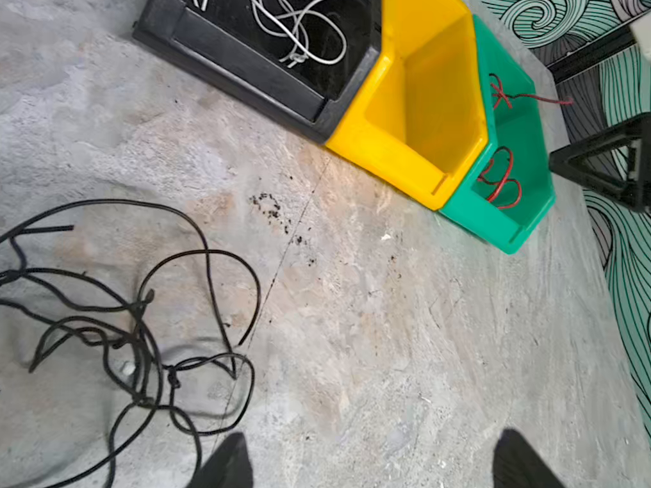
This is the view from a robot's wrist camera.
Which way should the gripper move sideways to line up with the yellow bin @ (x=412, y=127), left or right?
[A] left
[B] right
[B] right
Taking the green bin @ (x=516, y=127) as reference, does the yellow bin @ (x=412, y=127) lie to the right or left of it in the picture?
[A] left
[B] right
[A] left
